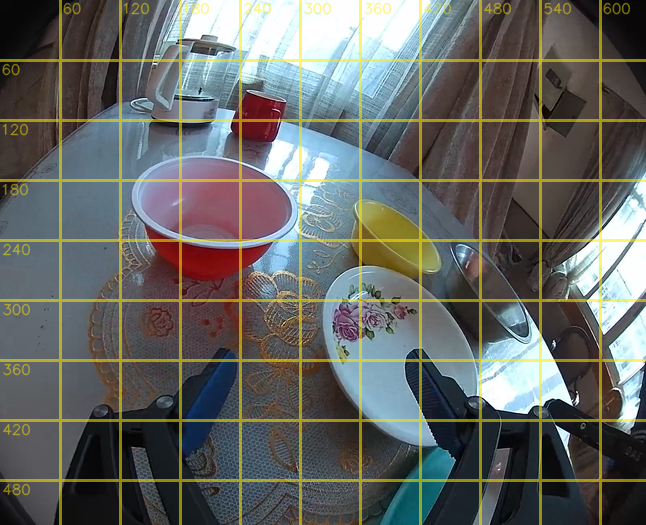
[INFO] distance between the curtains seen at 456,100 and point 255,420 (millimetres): 1159
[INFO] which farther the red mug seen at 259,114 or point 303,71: point 303,71
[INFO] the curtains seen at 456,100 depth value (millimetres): 696
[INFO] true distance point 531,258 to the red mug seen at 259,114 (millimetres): 2336
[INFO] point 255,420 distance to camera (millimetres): 115
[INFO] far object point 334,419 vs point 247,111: point 247,111
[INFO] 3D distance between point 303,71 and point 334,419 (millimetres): 985
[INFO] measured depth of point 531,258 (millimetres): 1595
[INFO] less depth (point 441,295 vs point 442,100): point 441,295
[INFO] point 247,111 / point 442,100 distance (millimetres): 827
